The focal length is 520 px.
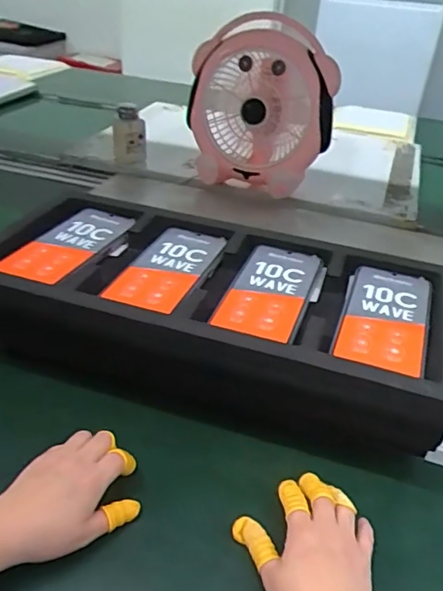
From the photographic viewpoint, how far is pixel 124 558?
0.404m

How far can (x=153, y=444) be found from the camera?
1.615 ft

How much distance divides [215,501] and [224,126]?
0.687 m

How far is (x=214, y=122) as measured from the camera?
0.934 m

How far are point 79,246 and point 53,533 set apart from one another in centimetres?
30.9

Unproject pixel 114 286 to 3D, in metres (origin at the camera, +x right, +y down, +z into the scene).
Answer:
(-0.106, -0.009, 0.516)

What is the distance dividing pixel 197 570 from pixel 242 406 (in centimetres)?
14.8

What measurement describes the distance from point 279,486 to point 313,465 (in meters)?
0.042

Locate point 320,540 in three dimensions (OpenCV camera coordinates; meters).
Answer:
(0.073, 0.181, 0.378)

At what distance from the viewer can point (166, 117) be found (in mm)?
1280

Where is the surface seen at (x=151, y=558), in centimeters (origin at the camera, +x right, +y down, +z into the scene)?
(-5.6, 20.9, 40.4)

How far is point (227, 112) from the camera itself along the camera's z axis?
95.5 cm

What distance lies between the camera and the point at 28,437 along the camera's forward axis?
0.490 metres

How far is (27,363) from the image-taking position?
0.560 meters

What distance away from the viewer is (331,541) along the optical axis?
14.88 inches

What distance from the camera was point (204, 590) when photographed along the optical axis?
390mm

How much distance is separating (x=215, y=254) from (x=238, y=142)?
0.449m

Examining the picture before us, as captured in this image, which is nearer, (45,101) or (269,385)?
(269,385)

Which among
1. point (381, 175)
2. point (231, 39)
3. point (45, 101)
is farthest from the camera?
point (45, 101)

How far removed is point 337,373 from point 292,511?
116mm

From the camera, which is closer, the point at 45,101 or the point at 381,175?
the point at 381,175

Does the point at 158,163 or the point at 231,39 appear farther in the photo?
the point at 158,163

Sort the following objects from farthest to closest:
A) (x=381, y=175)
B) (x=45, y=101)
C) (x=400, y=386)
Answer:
(x=45, y=101) → (x=381, y=175) → (x=400, y=386)
